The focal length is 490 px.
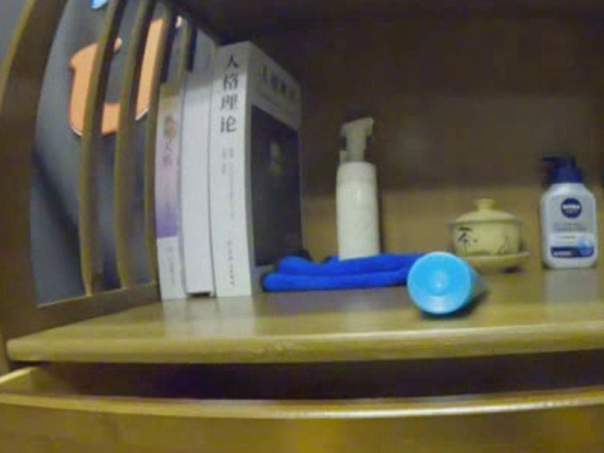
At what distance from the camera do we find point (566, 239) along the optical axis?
44.5 centimetres

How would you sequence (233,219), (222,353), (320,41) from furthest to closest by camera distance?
(320,41) → (233,219) → (222,353)

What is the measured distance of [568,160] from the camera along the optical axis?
460 millimetres

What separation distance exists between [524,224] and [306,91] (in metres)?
0.306

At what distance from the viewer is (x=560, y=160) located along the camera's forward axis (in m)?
0.465

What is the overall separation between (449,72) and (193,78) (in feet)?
0.918

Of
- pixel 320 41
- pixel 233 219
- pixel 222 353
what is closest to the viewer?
pixel 222 353

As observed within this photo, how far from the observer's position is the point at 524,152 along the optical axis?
1.623 feet

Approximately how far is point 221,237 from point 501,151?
31.1 cm

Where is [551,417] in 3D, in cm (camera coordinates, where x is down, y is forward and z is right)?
(6.2, 11.6, 6.9)

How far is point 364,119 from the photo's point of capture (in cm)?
51.9

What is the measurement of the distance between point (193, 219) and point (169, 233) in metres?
0.031

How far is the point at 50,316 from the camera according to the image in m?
0.313

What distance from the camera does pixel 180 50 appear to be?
499mm

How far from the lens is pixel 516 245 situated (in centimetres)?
44.0

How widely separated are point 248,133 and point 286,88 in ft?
0.387

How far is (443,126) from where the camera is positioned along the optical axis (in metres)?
0.521

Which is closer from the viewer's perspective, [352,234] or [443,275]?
[443,275]

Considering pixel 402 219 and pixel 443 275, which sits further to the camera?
pixel 402 219

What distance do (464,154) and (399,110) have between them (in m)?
0.094

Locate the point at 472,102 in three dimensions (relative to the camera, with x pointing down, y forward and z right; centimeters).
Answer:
(-16.5, 51.3, 17.8)

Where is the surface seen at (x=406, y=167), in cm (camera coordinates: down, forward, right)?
(-7.5, 53.0, 11.2)

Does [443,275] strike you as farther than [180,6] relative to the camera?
No
